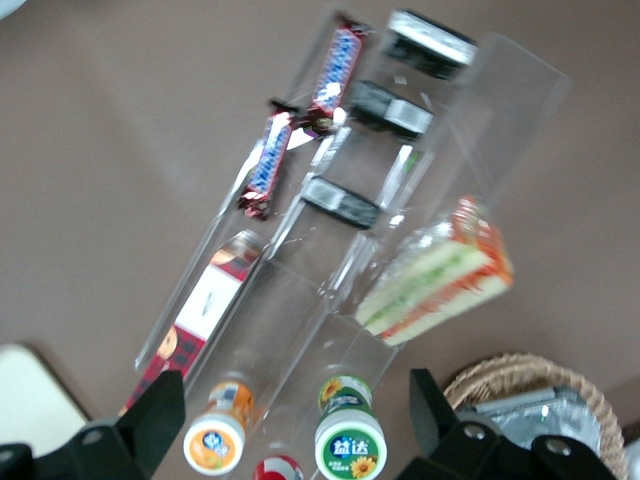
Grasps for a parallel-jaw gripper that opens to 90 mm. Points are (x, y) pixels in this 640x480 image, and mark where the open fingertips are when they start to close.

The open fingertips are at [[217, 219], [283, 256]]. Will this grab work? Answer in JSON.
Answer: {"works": false, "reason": "misses"}

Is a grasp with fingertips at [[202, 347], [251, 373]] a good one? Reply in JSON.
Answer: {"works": false, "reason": "finger_hits_object"}

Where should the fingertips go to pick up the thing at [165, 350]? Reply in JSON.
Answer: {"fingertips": [[177, 306], [226, 334]]}

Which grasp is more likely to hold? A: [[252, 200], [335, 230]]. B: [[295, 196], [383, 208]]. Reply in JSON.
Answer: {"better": "B", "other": "slips"}

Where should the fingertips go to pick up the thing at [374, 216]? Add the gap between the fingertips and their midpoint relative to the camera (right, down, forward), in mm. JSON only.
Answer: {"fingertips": [[327, 226], [350, 178]], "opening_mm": 52, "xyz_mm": [15, -38, 384]}

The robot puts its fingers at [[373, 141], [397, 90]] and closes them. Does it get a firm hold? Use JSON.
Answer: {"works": true}

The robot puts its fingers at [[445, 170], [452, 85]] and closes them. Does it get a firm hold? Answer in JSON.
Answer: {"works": false, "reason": "misses"}

